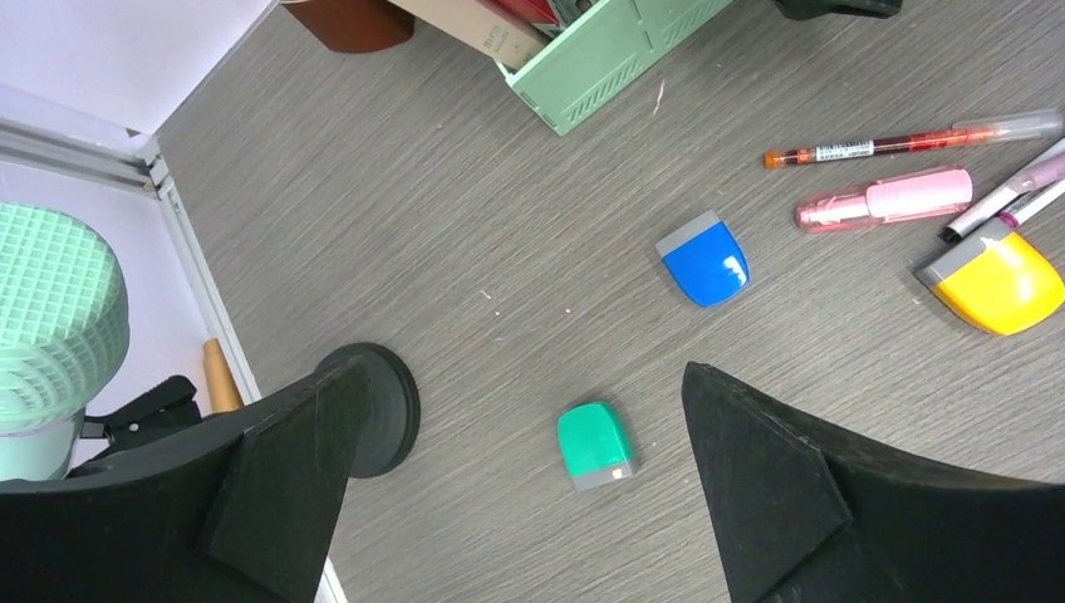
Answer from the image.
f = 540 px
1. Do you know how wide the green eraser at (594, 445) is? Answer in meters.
About 0.046 meters across.
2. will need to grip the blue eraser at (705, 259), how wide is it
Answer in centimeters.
Just about 4.4 centimeters.
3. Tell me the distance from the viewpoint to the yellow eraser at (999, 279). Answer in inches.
10.9 inches or so.
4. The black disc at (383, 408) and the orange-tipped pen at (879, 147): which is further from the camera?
The black disc is further.
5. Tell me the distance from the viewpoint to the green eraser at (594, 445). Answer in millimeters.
Somewhere near 352 millimeters.
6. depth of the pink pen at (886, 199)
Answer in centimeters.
Estimated at 30.5 centimeters.
